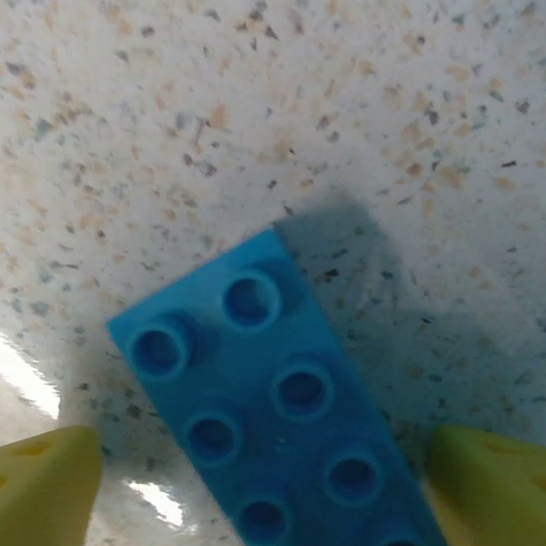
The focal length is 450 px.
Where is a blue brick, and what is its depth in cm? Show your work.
Location: (232, 350)
Edges: (202, 478), (363, 385)
Size in the image = sqrt((363 - 202)^2 + (478 - 385)^2) = 186 px
Actual size ≈ 3.1 cm
Distance = focal length * actual size / size in the image = 450 * 3.1 / 186 = 7.5 cm
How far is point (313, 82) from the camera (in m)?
0.082
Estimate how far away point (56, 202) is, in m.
0.089
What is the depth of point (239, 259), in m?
0.069
